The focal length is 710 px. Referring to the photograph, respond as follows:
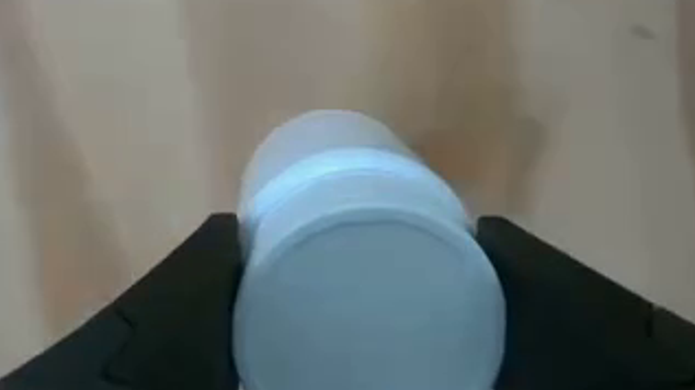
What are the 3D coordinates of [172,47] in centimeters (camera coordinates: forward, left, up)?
(16.1, 4.1, 3.5)

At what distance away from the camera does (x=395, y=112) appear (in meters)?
0.17

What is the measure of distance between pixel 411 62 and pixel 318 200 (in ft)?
0.29

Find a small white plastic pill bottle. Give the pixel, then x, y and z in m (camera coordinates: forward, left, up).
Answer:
(367, 314), at (0.090, -0.002, -0.014)

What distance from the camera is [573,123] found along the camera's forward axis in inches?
6.97

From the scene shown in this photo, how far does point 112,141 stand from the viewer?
0.17 meters

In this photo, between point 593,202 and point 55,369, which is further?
point 593,202

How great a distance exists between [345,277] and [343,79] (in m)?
0.09

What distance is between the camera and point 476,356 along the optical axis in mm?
93

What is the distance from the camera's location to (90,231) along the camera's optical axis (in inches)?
6.66

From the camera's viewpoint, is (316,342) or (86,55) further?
(86,55)

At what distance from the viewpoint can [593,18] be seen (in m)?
0.17

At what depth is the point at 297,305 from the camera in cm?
8.8

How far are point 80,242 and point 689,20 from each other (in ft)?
0.52

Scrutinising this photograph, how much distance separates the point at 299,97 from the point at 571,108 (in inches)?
2.62

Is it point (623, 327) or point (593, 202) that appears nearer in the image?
point (623, 327)

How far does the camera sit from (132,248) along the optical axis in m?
0.17

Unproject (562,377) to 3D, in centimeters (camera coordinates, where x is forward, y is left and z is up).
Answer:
(8.1, -2.3, -2.0)
